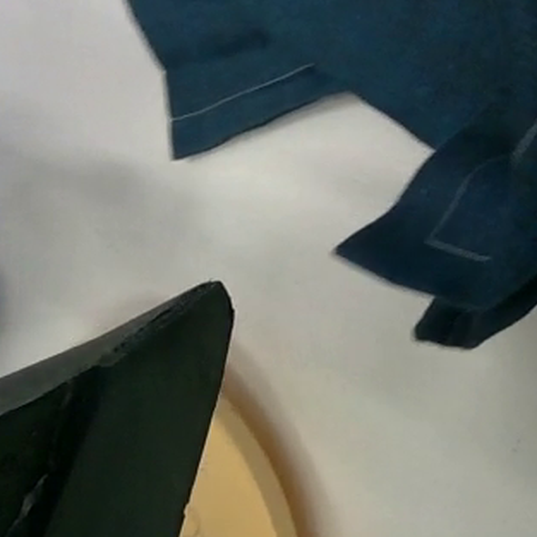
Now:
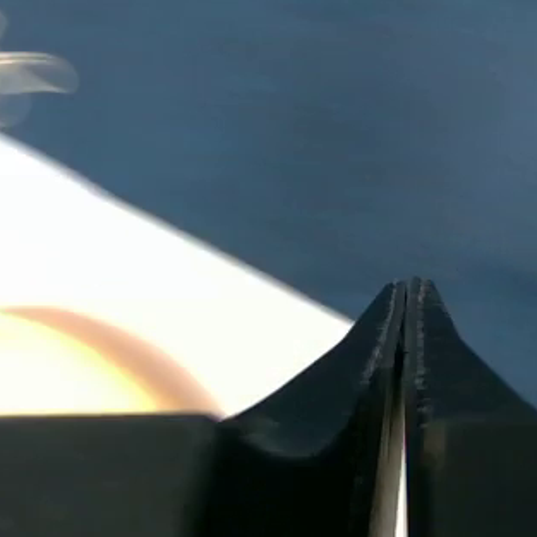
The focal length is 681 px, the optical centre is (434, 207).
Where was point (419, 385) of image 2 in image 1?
on the gripper
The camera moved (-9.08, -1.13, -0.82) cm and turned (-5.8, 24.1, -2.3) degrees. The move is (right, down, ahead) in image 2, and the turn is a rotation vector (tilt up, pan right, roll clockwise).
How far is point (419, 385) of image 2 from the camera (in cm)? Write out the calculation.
Same point in image 1: it moves with the camera, so can't triangulate
Depth ≈ 8.9 cm
